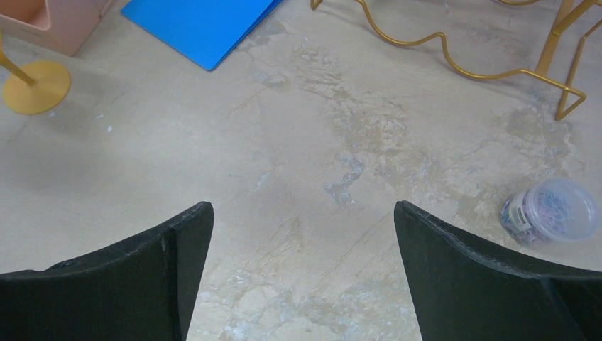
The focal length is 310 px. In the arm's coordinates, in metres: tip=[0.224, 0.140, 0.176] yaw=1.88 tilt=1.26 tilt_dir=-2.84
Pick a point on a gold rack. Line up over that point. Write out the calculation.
Gold rack: at (567, 15)
Spot straight below the gripper: (301, 252)
Offset right in the picture ≈ 0.295 m
Offset up in the picture ≈ 0.250 m
Picture right, in the arm's axes = (cos(yaw), sin(yaw)) = (cos(1.88), sin(1.88)) = (-0.304, 0.953)
Picture up, in the arm's axes = (-sin(yaw), cos(yaw)) = (-0.953, -0.304)
Move = offset right × picture right + offset up × picture up = 0.295 × (-0.304, 0.953) + 0.250 × (-0.953, -0.304) = (-0.328, 0.205) m
Target = tip + move = (0.224, 0.140) + (-0.328, 0.205) = (-0.104, 0.345) m
Length of the move = √((-0.328)² + 0.205²) = 0.387 m
Already lined up (within 0.02 m)? 0.387 ≥ 0.02, so no
